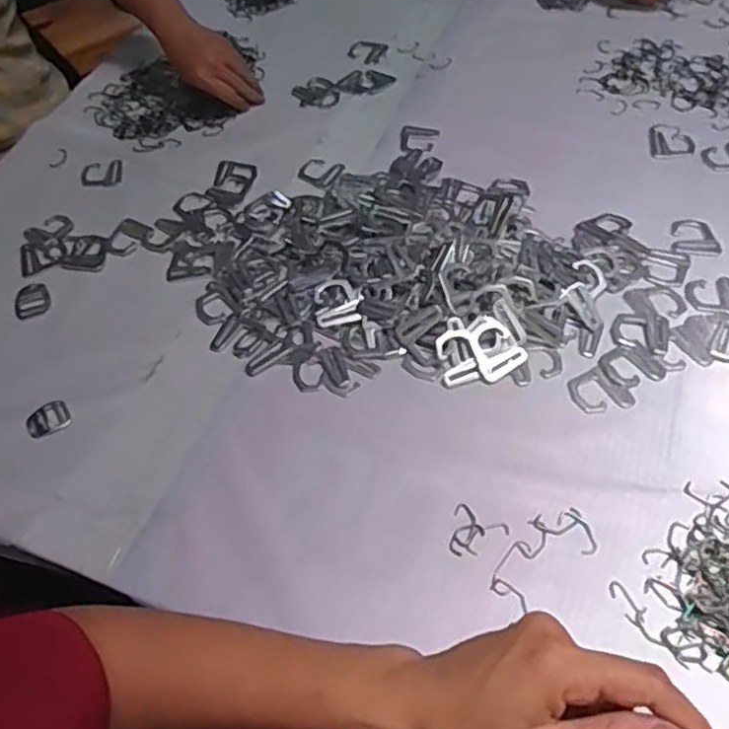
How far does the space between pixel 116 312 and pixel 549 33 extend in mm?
767

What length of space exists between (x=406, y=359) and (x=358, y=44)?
614 mm

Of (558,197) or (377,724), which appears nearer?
(377,724)

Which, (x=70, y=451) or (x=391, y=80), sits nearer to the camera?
(x=70, y=451)

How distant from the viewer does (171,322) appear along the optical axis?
2.300 feet

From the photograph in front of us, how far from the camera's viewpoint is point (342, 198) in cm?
80.1

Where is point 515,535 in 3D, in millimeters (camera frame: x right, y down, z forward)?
(122, 139, 563)

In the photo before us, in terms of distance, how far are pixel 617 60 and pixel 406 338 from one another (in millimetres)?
601

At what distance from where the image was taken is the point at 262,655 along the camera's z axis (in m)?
0.344

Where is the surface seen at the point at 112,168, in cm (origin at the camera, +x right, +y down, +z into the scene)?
(-32.8, -25.5, 88.0)

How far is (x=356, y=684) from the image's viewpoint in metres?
0.324

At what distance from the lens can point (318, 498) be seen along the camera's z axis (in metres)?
0.584

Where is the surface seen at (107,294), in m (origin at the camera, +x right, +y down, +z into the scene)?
(-0.282, -0.077, 0.737)

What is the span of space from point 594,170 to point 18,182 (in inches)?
28.37

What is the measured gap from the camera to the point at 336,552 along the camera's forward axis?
55.9 cm

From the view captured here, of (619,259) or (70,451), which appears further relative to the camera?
(619,259)

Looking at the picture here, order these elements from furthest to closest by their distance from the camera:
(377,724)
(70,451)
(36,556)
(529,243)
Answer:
(529,243)
(70,451)
(36,556)
(377,724)

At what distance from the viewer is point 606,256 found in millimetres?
735

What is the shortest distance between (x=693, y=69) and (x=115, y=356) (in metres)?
0.857

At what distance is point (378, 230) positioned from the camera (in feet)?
2.451

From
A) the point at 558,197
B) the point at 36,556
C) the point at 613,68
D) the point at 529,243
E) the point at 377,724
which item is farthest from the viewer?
the point at 613,68

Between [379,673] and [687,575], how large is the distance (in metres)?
0.323

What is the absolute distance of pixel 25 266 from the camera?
0.755 metres
